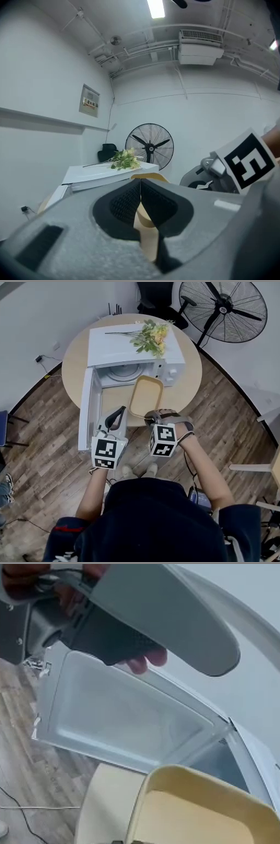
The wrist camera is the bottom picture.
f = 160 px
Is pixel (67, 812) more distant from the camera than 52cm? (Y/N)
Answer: Y
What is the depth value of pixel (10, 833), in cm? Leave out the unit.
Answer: 55.2
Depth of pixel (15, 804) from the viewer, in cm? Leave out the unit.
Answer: 69.2
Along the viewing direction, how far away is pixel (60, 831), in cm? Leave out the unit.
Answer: 70.4
